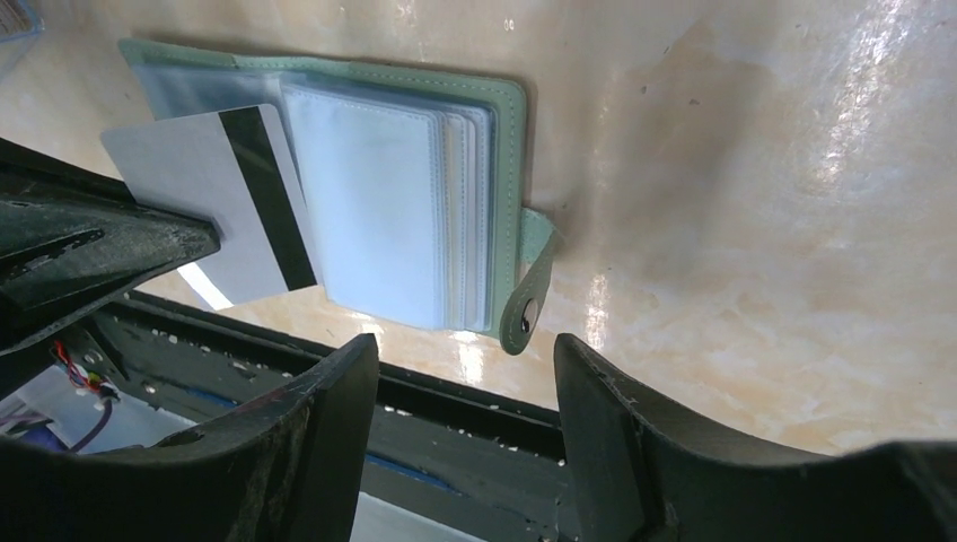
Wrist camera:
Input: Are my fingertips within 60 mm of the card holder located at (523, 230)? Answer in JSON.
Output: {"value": true}
